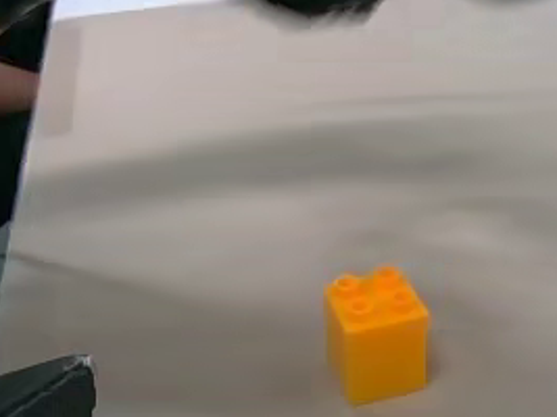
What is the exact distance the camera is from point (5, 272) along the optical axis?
0.403 metres

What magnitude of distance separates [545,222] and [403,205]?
0.070 m

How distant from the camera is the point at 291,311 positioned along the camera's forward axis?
1.160 feet

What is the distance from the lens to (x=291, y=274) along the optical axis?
0.378 metres

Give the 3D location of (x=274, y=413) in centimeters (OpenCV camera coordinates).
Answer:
(-0.1, 7.7, 30.0)

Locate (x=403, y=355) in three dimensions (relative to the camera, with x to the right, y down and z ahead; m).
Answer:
(0.046, 0.054, 0.297)

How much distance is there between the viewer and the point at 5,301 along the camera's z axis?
1.247ft

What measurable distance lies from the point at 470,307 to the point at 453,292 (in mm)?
12

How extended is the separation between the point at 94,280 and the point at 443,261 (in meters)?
0.163

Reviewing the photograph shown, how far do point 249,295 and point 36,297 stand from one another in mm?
100

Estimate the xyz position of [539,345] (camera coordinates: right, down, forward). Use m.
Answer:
(0.103, 0.054, 0.318)

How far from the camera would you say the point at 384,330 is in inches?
11.46

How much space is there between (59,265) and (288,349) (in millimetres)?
136

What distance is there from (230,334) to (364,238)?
0.295ft

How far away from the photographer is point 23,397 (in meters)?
0.080

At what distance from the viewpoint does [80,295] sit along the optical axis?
1.248 feet

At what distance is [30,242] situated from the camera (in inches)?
16.76

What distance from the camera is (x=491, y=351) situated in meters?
0.319
